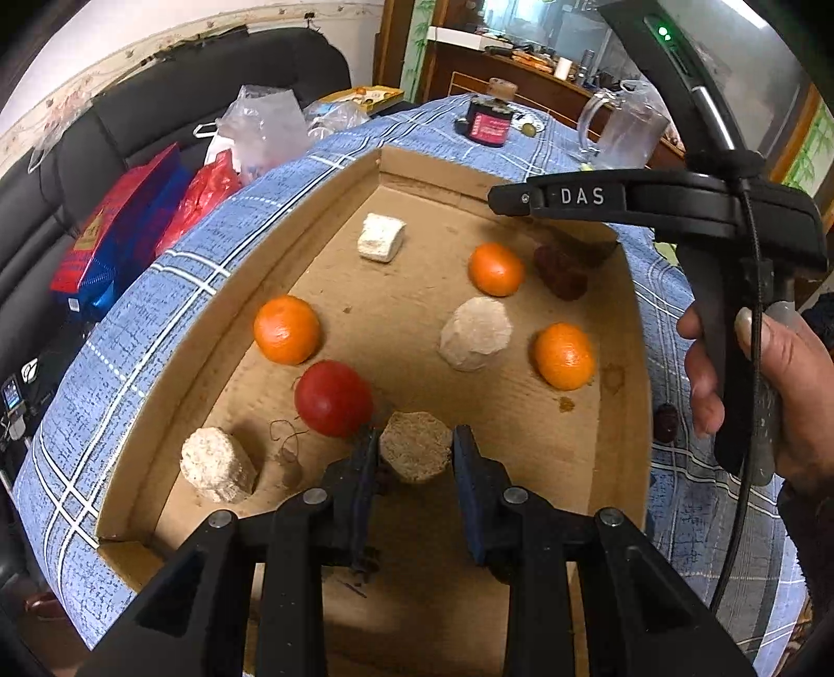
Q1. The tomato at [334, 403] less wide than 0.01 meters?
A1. no

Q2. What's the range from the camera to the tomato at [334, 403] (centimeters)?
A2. 11.5 centimeters

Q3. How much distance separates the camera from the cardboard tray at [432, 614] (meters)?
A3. 0.098 meters

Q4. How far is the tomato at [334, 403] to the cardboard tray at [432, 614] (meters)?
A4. 0.098 meters

